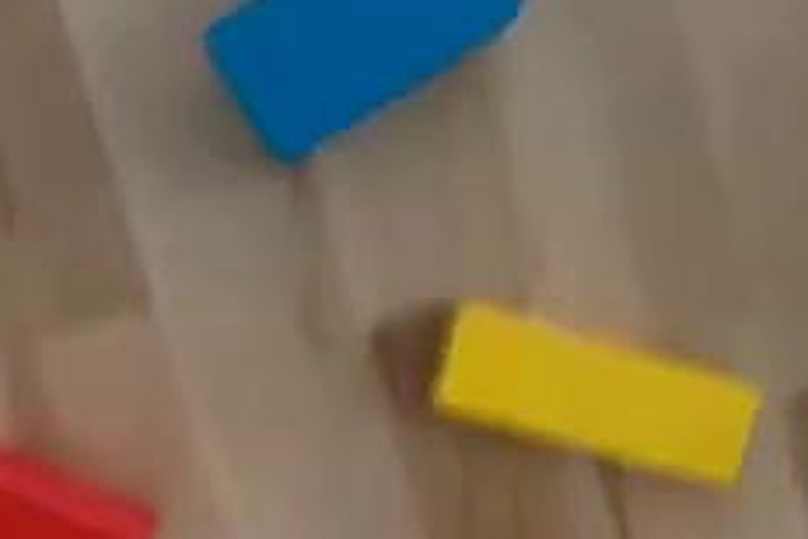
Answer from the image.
Q: Tap the short yellow bar block seen at (596, 390) on its left side, camera view. Does the short yellow bar block seen at (596, 390) end up farther or closer, relative to the blue bar block seen at (362, 19)?
A: farther
Q: If the arm must approach the short yellow bar block seen at (596, 390) from the side without crossing over the blue bar block seen at (362, 19) in the image, should it come from the right or left?
A: right
Q: If the photo is rotated 90 degrees clockwise, which ends up farther left: the blue bar block seen at (362, 19) or the short yellow bar block seen at (596, 390)?
A: the short yellow bar block
Q: Reading the image line by line, starting at the top like a page of text, which of the blue bar block seen at (362, 19) or the short yellow bar block seen at (596, 390) comes earlier?
A: the blue bar block
